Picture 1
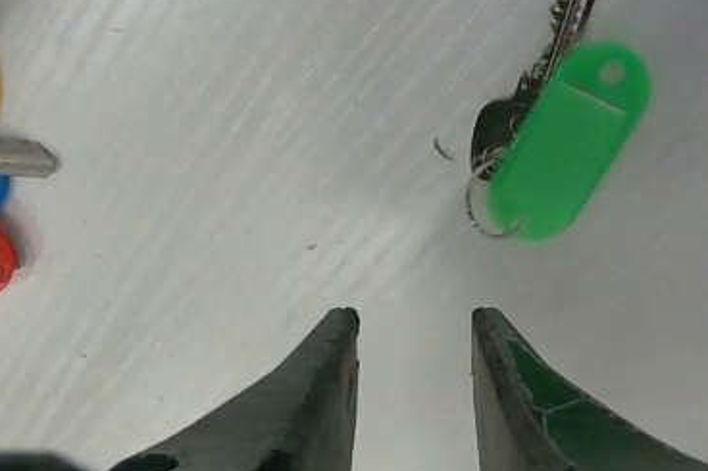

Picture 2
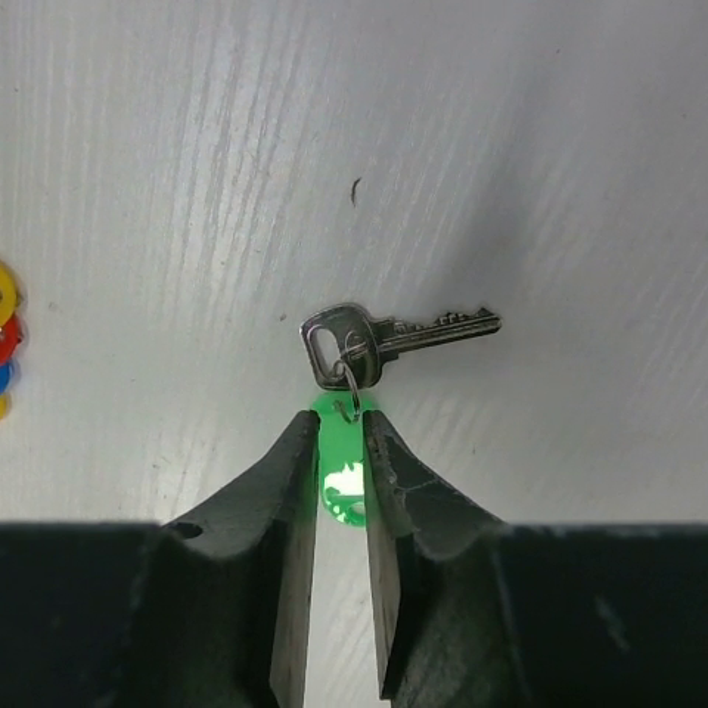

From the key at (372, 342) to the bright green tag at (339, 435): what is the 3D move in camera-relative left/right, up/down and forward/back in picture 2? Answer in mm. Left by 9mm, down by 27mm and forward by 14mm
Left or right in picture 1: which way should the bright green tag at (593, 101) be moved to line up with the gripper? Left
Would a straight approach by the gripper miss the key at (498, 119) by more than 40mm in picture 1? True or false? False
